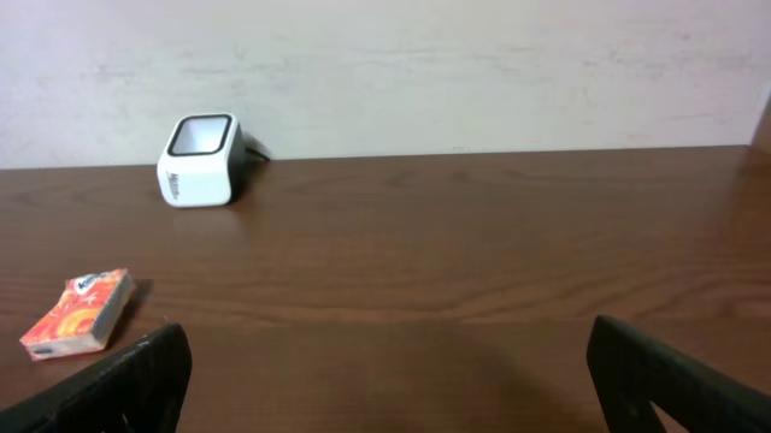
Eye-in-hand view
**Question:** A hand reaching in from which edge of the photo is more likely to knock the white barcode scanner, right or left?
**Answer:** left

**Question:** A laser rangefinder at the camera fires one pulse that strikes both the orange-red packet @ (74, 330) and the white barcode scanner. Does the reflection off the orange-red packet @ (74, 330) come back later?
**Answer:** no

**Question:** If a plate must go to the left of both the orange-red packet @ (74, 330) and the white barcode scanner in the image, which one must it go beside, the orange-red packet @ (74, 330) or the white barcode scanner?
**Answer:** the orange-red packet

